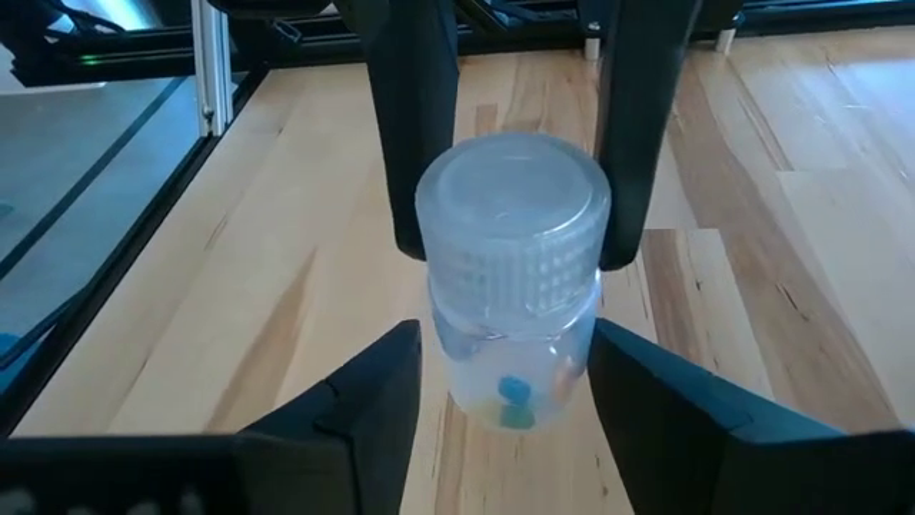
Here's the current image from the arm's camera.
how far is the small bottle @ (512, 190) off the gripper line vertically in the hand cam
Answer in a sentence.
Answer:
Moving 3.8cm up aligns it.
